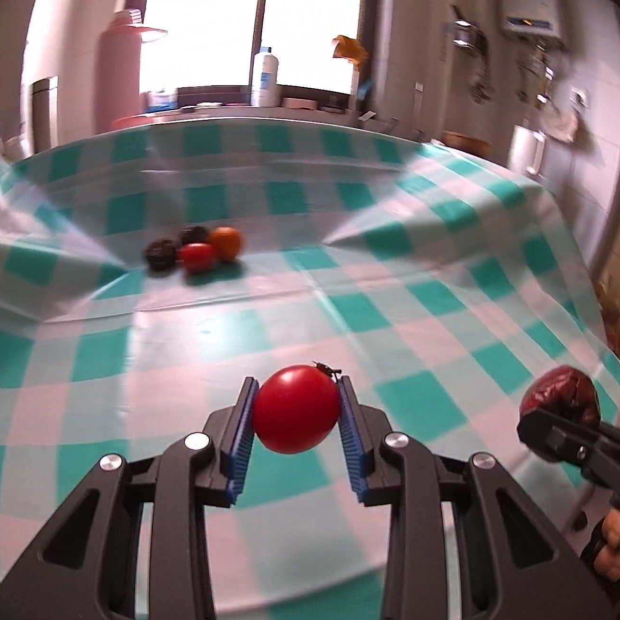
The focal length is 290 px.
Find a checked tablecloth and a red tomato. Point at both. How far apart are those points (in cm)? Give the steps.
Checked tablecloth: pixel (348, 305), depth ≈ 28.1 cm
Red tomato: pixel (295, 409), depth ≈ 9.6 cm
Gap across the image ≈ 6.3 cm
Depth gap = 28.1 - 9.6 = 18.5 cm
Straight-line distance = sqrt(gap across the image^2 + depth gap^2) = sqrt(6.3^2 + 18.5^2) = 19.5 cm
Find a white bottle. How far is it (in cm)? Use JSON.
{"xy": [264, 79], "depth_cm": 79.3}
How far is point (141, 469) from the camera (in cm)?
7.1
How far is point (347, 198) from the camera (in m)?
0.424
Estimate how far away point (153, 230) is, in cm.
32.8
